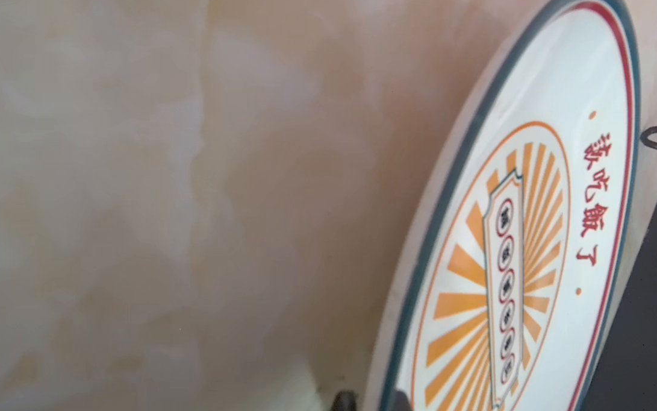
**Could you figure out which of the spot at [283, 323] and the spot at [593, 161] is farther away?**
spot at [593, 161]

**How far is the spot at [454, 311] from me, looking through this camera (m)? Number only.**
0.126

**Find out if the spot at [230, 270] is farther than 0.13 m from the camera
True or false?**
false

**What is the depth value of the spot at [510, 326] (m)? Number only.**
0.154

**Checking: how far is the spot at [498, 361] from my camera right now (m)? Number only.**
0.153

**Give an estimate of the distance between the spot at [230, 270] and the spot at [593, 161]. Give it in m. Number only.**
0.162

